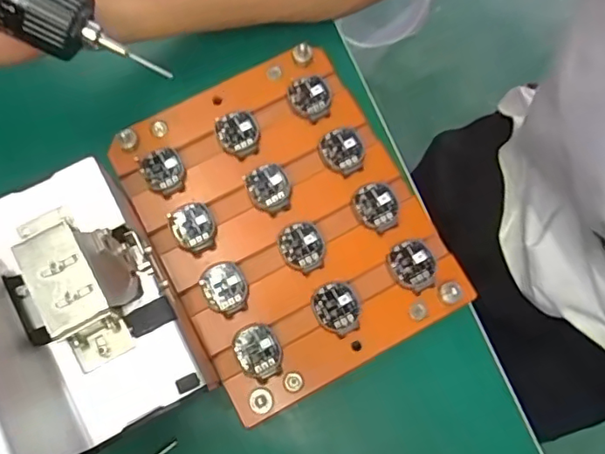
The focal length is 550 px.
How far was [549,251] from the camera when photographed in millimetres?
458

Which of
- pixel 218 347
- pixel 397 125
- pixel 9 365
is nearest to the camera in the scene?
pixel 9 365

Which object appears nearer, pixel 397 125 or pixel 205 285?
pixel 205 285

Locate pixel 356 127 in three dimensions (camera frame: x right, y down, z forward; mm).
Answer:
(33, -61, 334)

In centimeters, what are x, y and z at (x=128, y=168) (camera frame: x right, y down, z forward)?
(-10.3, -3.5, 32.4)

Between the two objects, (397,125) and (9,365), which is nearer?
(9,365)

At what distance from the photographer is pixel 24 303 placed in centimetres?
23.9

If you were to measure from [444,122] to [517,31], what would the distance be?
234mm

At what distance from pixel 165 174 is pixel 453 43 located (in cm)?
100.5

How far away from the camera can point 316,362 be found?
0.985ft

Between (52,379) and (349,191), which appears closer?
(52,379)

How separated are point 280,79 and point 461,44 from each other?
0.950 metres

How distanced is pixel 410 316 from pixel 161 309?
14.1 centimetres

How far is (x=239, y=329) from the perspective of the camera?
302mm

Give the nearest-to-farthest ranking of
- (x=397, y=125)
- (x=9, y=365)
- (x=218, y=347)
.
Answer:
(x=9, y=365) → (x=218, y=347) → (x=397, y=125)

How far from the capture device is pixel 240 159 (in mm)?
327

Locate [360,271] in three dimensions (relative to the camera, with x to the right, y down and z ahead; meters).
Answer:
(0.033, 0.026, 0.314)

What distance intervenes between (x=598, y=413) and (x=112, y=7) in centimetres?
50.2

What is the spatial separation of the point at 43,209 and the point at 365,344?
0.179m

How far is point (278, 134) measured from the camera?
33.2cm

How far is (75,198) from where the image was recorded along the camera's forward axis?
24.9cm

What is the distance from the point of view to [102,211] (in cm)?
24.8

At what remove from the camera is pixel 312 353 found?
0.989 ft
